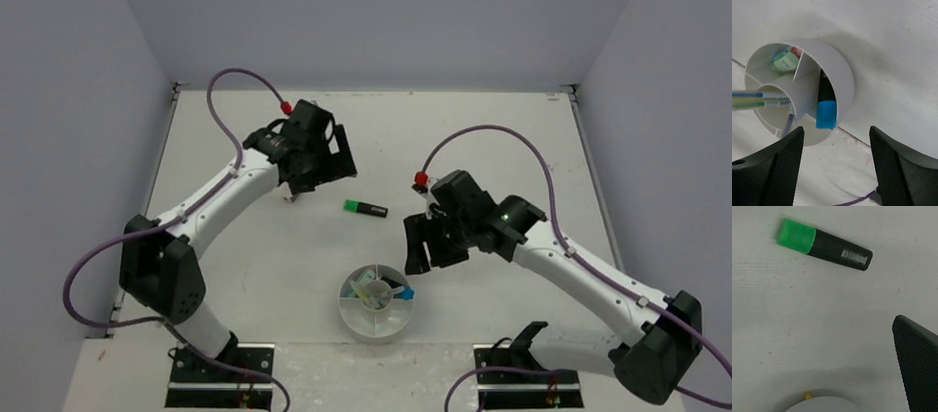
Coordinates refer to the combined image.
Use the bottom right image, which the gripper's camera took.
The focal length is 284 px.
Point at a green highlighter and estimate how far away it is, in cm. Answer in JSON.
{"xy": [825, 246], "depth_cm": 28.1}
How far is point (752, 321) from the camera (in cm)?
30.0
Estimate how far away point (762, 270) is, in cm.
28.4
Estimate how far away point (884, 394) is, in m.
0.406
